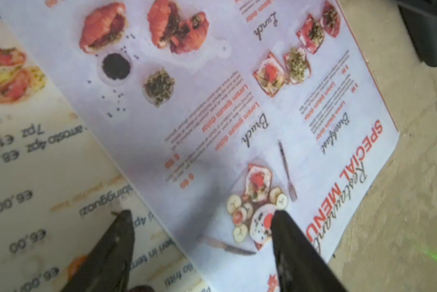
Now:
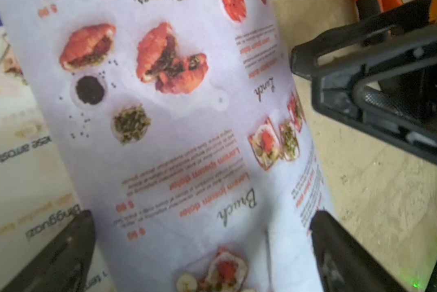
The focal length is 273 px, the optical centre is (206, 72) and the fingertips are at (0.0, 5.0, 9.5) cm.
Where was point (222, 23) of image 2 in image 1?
out of view
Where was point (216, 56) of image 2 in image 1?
[213, 11]
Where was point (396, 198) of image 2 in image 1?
[428, 173]
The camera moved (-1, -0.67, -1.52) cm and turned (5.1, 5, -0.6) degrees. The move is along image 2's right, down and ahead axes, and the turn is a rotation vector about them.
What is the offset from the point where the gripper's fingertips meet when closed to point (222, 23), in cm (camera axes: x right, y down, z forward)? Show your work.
Same point in image 1: out of view, so can't triangulate
Estimated depth ~ 11.4 cm
Right of the camera ~ 0.6 cm
Down from the camera ~ -1.9 cm
Offset = (right, down, depth) - fingertips = (0.6, -1.9, 11.4) - (0.0, 5.0, 9.5) = (0.6, -6.9, 1.9) cm
Between the fingers? no
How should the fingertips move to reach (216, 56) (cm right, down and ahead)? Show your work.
Same point in image 1: (213, 11)
Lens distortion: small
With the camera's turn undone = (213, 11) rotated by (-5.1, -5, 0.6) degrees = (190, 36)
Parallax in x = 190 - 216 = -26 px
Pixels from centre = 190 - 206 = -16 px
Depth = (focal length * move right - pixels from centre * move ahead) / parallax = (273 * (-1) - (-16) * (-1.52)) / (-26) = (-273 - 24.32) / (-26) = -297.32 / (-26) = 11.4 cm
Right of the camera = (x - centre x) * depth / focal length = (216 - 206) * 11.4 / 273 = 0.4 cm
Down from the camera = (y - centre y) * depth / focal length = (56 - 72) * 11.4 / 273 = -0.7 cm
Offset = (right, down, depth) - fingertips = (0.4, -0.7, 11.4) - (0.0, 5.0, 9.5) = (0.4, -5.7, 1.9) cm
Between the fingers? no
